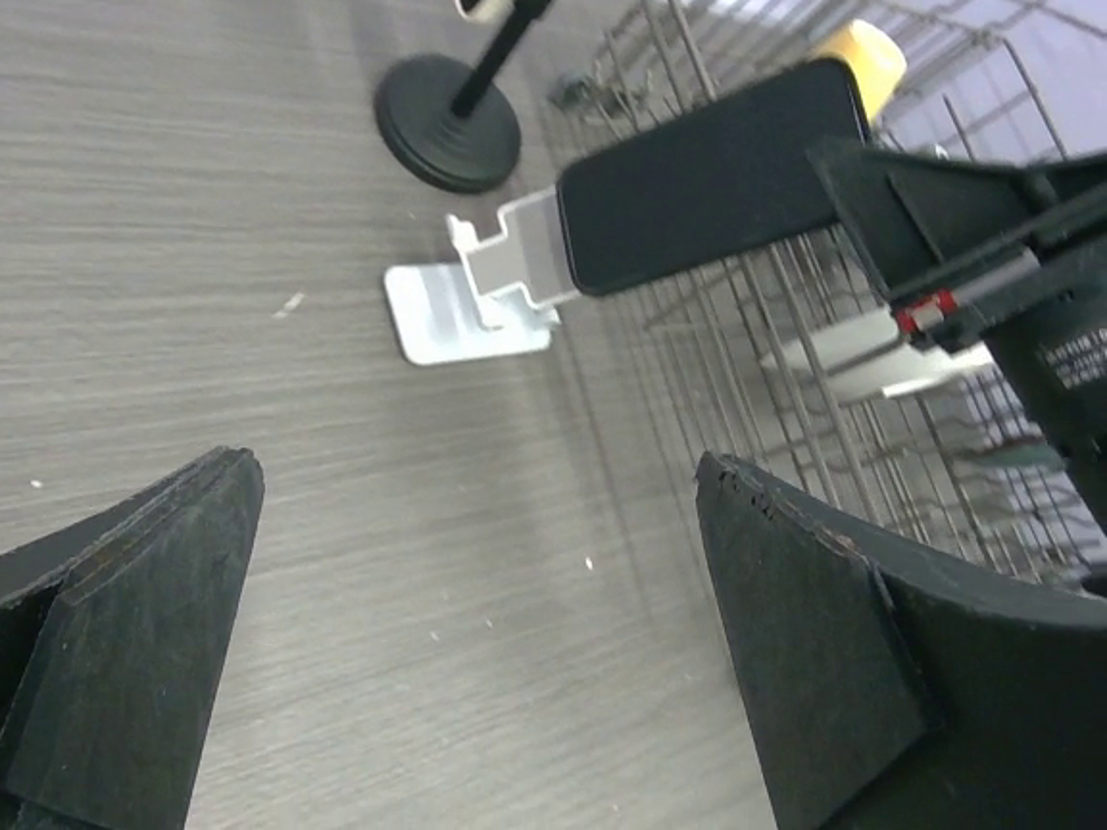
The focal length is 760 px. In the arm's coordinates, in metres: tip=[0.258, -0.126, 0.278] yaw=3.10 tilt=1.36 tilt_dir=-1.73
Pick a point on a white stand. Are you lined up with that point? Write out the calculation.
White stand: at (485, 306)
Where the gripper would land if lowered straight down: (224, 626)
Offset right in the picture ≈ 0.116 m
Offset up in the picture ≈ 0.182 m
Picture right, in the arm's axes = (cos(yaw), sin(yaw)) = (cos(3.10), sin(3.10)) = (-0.999, 0.042)
Picture up, in the arm's axes = (-sin(yaw), cos(yaw)) = (-0.042, -0.999)
Move = offset right * picture right + offset up * picture up = 0.116 * (-0.999, 0.042) + 0.182 * (-0.042, -0.999) = (-0.124, -0.177) m
Goal = tip + move = (0.258, -0.126) + (-0.124, -0.177) = (0.134, -0.303) m
Distance to move = sqrt((-0.124)^2 + (-0.177)^2) = 0.216 m
Lined up (within 0.02 m)? 0.216 >= 0.02, so no
